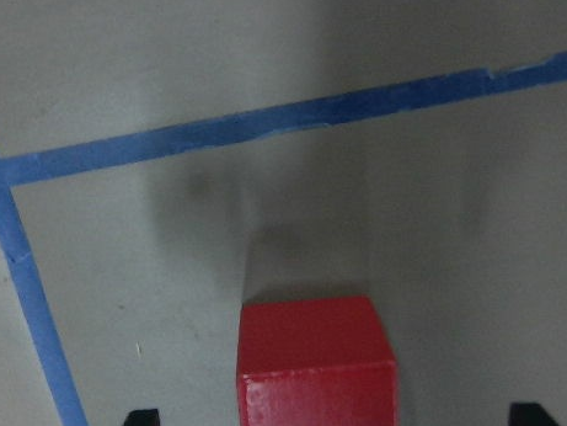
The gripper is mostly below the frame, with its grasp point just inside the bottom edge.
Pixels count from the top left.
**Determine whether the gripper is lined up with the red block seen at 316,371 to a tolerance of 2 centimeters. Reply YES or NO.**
YES

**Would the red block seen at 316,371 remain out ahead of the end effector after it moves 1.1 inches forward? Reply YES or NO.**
NO

